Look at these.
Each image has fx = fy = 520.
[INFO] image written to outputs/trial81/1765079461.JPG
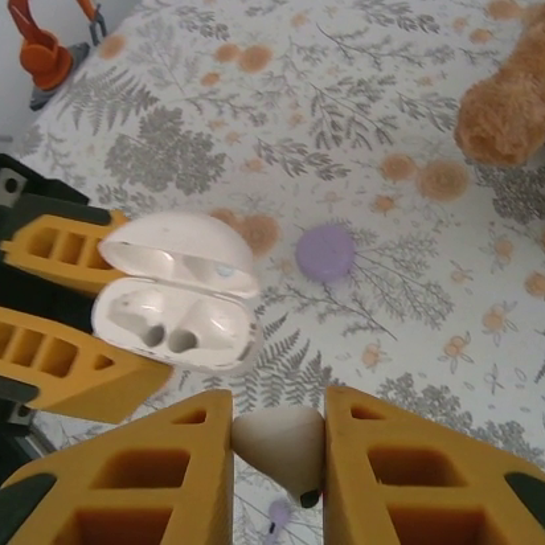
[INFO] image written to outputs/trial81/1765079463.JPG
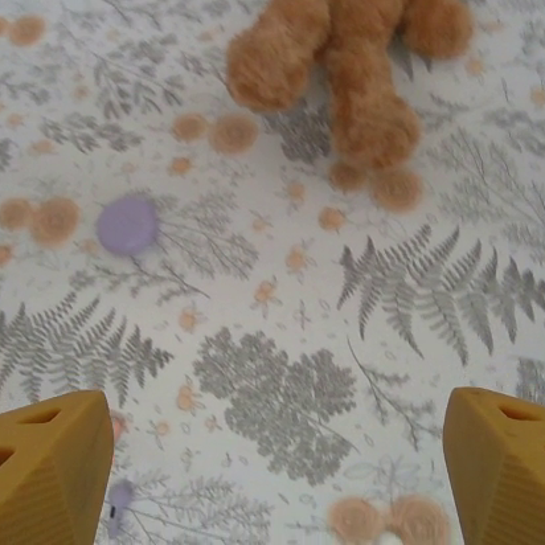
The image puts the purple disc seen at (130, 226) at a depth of 41.6cm.
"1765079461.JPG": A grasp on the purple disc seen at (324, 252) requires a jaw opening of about 5.0cm.
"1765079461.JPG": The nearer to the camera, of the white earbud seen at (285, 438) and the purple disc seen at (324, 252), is the white earbud.
